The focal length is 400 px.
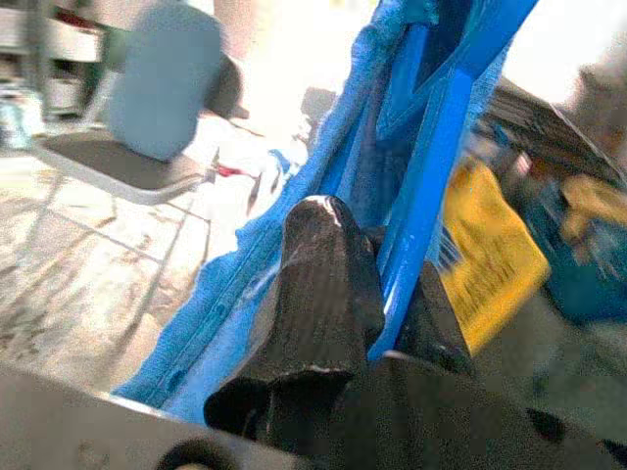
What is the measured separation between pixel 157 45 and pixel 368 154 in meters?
0.940

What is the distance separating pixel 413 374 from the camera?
63 mm

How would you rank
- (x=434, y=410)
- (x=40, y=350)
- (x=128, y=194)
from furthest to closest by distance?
(x=40, y=350), (x=128, y=194), (x=434, y=410)

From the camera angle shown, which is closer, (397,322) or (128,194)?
(397,322)

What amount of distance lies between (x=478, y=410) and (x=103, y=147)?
1060 millimetres

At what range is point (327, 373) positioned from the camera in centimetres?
6.4

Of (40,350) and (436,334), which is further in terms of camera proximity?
(40,350)

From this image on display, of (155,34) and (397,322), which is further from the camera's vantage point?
(155,34)

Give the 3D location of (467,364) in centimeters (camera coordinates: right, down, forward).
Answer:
(2.5, 2.2, 6.4)

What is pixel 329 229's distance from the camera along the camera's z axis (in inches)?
2.71

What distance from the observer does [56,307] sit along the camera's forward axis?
1.371 meters

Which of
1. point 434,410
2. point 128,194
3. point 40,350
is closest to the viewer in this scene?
point 434,410

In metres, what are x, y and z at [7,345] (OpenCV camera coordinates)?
(-0.953, 0.359, 1.213)

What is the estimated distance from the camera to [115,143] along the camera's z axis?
0.974 meters

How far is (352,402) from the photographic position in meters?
0.063

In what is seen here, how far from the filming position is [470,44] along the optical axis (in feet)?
0.250

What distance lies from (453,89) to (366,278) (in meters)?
0.043

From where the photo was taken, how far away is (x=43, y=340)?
4.134 ft

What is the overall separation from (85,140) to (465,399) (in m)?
1.078

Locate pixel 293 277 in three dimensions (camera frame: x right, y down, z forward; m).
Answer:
(-0.003, 0.008, 0.064)

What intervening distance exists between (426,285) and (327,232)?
0.021 m

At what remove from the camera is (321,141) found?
0.147 metres
